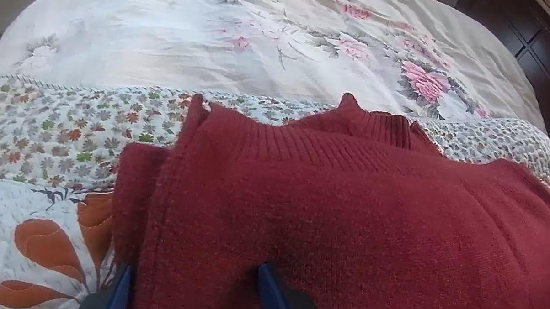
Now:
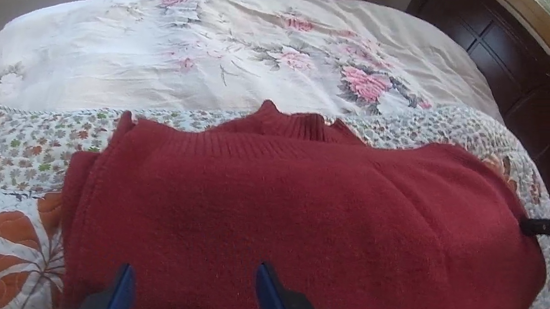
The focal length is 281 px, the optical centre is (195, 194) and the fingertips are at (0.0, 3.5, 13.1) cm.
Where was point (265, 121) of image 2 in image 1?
[352, 119]
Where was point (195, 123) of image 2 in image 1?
[269, 112]
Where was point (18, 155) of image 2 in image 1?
[51, 140]
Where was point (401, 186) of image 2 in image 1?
[492, 214]
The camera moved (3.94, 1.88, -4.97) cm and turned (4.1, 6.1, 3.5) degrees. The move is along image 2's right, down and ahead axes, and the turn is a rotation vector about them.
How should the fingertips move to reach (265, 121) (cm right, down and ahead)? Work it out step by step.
Match in image 1: (352, 119)
Lens distortion: too large to triangulate
Depth ≈ 29.2 cm
Right of the camera ≈ 7.7 cm
Down from the camera ≈ -8.0 cm
Offset = (right, down, depth) - fingertips = (7.7, -8.0, 29.2) - (0.0, 3.5, 13.1) = (7.7, -11.5, 16.1) cm
Would the fingertips close on that exact spot? no
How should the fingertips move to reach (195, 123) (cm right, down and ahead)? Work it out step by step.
Match in image 1: (269, 112)
Lens distortion: too large to triangulate
Depth ≈ 32.1 cm
Right of the camera ≈ 0.0 cm
Down from the camera ≈ -8.4 cm
Offset = (right, down, depth) - fingertips = (0.0, -8.4, 32.1) - (0.0, 3.5, 13.1) = (0.0, -11.9, 19.0) cm
Would the fingertips close on that exact spot? no
